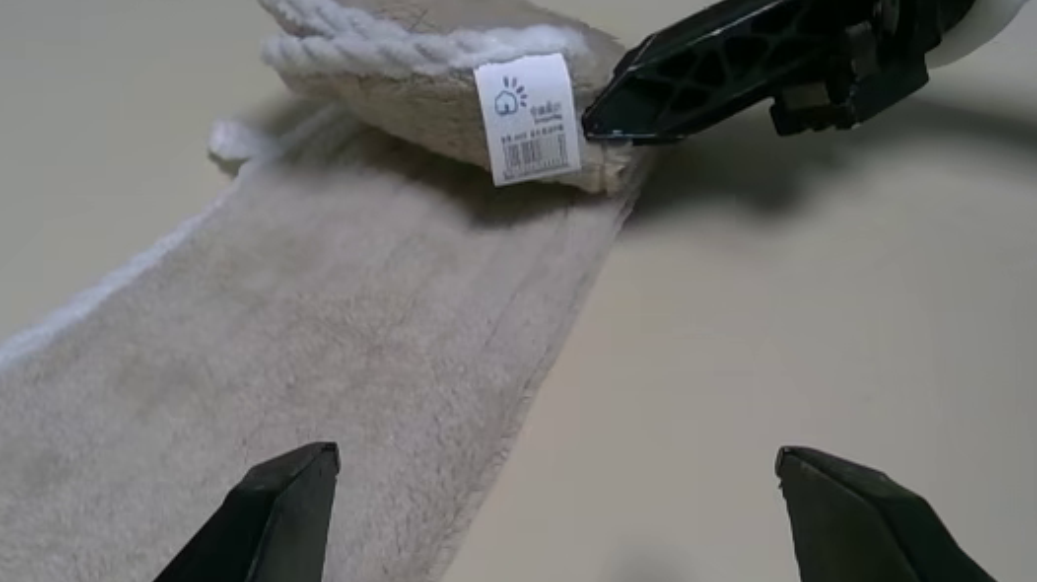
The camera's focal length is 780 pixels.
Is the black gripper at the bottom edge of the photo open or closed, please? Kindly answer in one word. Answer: Open
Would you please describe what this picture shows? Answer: A black robotic gripper is at the top end of a soft beige cloth with white trim and a printed label, lying on a pale surface, while two dark gripper fingers show at the bottom edge.
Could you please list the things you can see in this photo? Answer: There is a beige fabric item with white trim, a white label, black gripper parts and a pale surface.
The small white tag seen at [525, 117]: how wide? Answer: 2.8 centimetres
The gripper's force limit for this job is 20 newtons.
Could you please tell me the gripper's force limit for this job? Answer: The force limit is 20 newtons.
